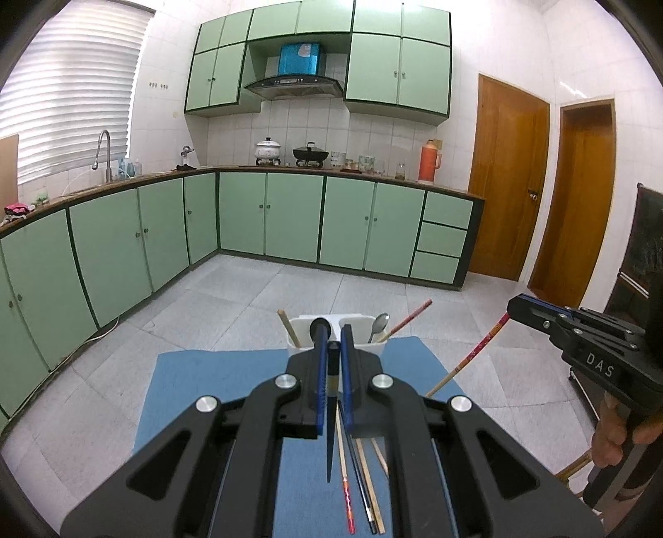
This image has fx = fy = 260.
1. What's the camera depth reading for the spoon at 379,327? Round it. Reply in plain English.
The spoon at 379,327 has a depth from the camera of 0.4 m.
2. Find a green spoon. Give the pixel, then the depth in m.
I can't find the green spoon in this picture.
